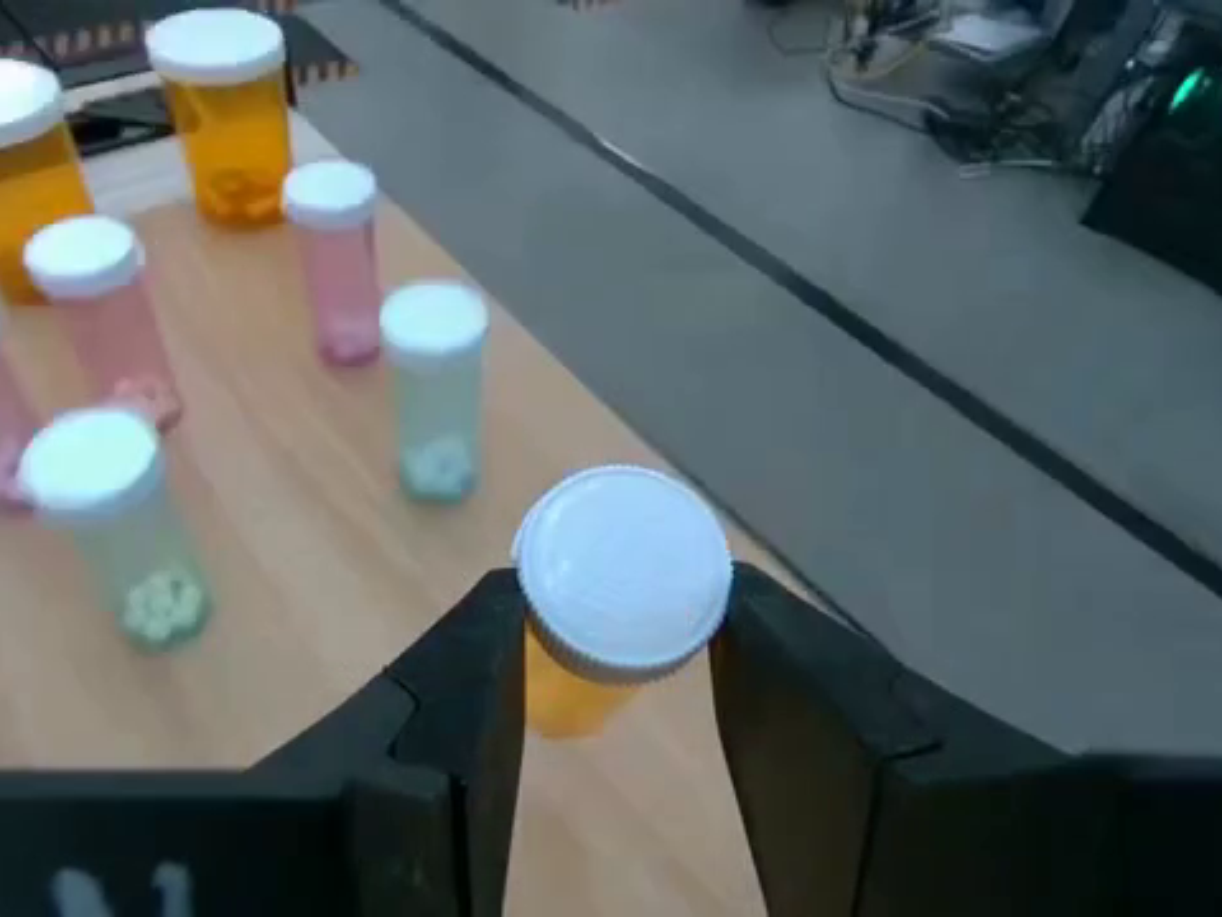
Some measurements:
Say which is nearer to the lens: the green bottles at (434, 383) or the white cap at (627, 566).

The white cap.

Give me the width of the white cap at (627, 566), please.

2.6 centimeters.

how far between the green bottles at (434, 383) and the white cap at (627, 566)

11.7 centimeters.

